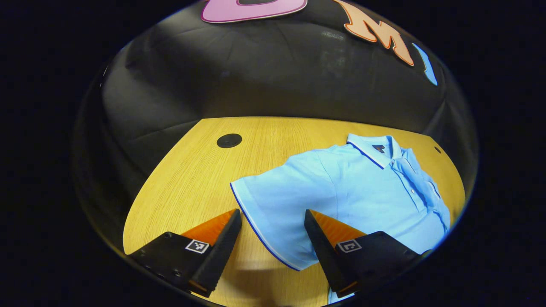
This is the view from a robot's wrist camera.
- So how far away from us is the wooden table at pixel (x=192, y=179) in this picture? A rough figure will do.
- 7 inches.
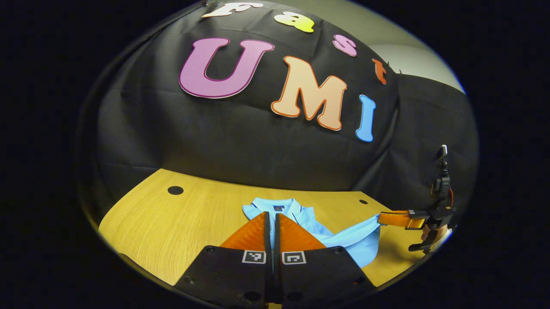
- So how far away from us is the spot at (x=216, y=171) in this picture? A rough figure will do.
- 20 inches.
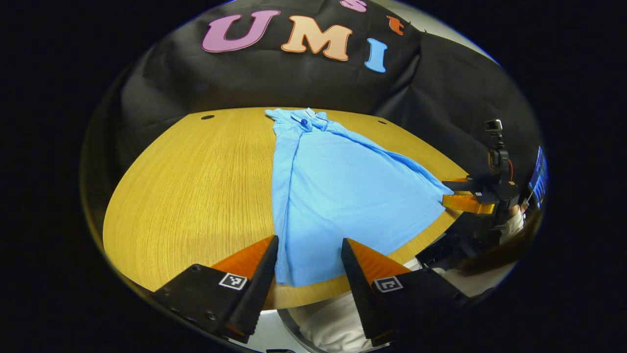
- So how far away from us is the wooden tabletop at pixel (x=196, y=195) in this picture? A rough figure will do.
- 7 inches.
